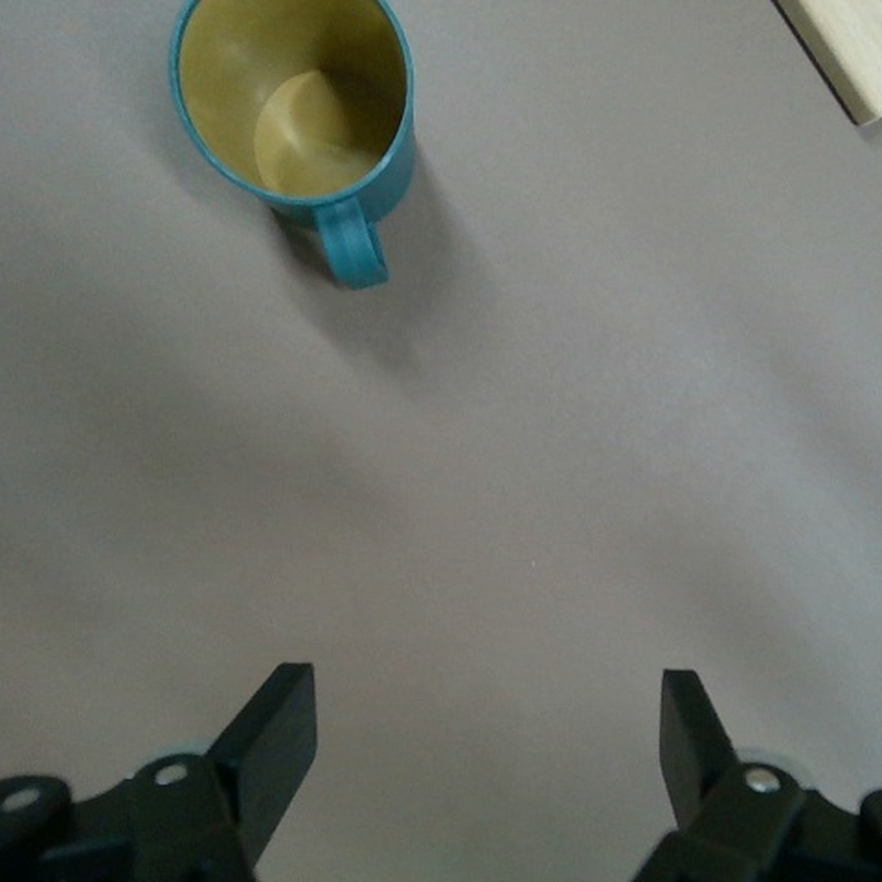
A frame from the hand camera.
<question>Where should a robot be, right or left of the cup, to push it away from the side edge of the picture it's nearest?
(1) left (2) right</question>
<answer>1</answer>
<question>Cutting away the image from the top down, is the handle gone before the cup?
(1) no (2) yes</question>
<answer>1</answer>
